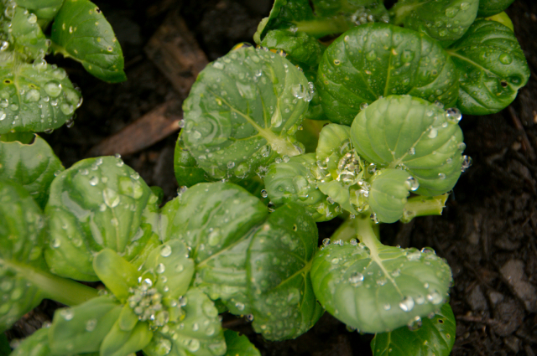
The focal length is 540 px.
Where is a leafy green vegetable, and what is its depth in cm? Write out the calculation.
Location: (383, 70)
Opposite edges: (317, 77), (451, 62)
Span in pixels = sqrt((451 - 317)^2 + (77 - 62)^2) = 135 px
True span ≈ 6.5 cm
Depth = focal length * true span / span in pixels = 540 * 6.5 / 135 = 26.0 cm
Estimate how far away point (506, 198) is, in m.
0.332
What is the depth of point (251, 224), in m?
0.238
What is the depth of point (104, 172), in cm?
24.2
